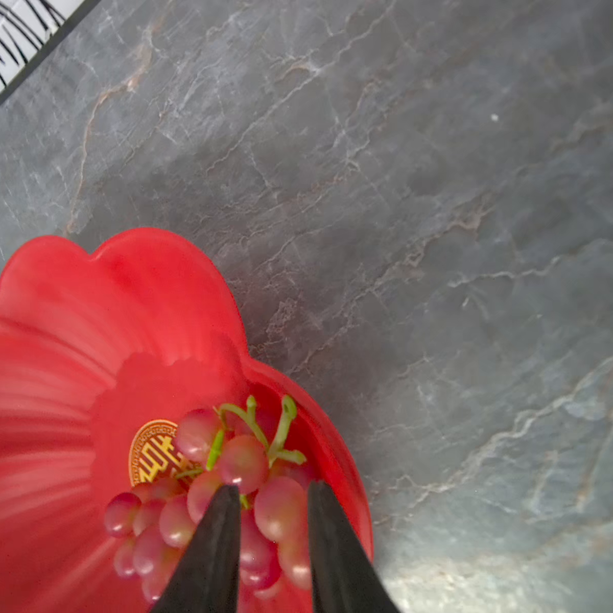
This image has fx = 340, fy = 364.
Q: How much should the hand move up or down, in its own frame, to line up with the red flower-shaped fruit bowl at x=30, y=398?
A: down 56 millimeters
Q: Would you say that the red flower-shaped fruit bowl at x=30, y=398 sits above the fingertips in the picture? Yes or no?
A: yes
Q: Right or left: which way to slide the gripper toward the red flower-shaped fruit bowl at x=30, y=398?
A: left
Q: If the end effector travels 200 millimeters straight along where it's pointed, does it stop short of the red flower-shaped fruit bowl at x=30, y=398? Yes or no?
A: no
